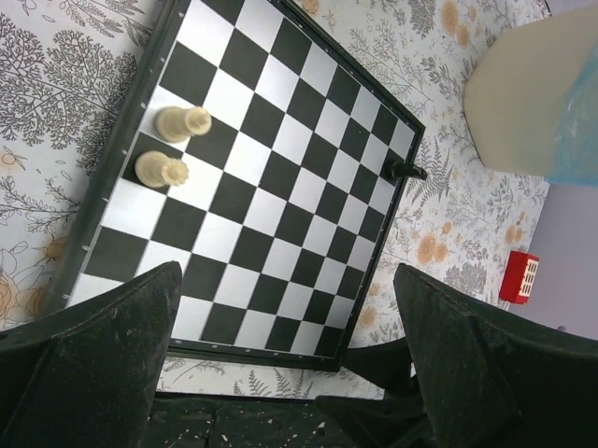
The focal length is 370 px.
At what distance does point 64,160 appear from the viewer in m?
0.250

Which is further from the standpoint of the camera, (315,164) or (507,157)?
(507,157)

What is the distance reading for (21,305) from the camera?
250mm

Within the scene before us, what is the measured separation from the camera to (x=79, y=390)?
7.9cm

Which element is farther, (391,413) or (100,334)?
(391,413)

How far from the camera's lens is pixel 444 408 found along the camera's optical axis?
10.1cm

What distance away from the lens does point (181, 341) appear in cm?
31.1

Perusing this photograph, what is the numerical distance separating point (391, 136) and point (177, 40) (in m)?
0.252

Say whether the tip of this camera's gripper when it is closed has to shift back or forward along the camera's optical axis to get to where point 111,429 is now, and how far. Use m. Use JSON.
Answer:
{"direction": "back", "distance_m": 0.057}

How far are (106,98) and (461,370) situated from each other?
273mm

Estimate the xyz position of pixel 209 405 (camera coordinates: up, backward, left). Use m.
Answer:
(-0.177, -0.361, 0.081)

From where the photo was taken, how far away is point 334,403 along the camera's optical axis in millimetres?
371

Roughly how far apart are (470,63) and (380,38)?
0.196 metres

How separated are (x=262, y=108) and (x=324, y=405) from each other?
0.980 ft

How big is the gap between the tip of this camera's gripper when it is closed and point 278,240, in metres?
0.204

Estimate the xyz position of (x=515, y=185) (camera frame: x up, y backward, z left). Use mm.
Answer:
(79, -678, -418)

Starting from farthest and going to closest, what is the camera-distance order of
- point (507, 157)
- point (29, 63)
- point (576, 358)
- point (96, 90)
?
1. point (507, 157)
2. point (96, 90)
3. point (29, 63)
4. point (576, 358)

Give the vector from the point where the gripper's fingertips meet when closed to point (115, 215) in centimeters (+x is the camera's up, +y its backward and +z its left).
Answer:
(2.7, -11.0, 12.4)

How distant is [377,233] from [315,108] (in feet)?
0.555

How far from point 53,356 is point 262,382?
35.3 centimetres

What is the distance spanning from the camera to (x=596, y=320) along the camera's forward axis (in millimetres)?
697

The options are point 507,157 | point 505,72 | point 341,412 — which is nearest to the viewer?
point 341,412

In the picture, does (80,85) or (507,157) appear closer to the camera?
(80,85)

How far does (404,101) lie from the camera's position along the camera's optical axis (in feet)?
1.475

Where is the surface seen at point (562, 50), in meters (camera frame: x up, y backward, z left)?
(0.213, -0.437, -0.326)

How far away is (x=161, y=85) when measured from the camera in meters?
0.262

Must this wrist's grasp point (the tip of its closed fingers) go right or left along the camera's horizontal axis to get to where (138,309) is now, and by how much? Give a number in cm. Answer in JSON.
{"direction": "left", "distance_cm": 4.4}
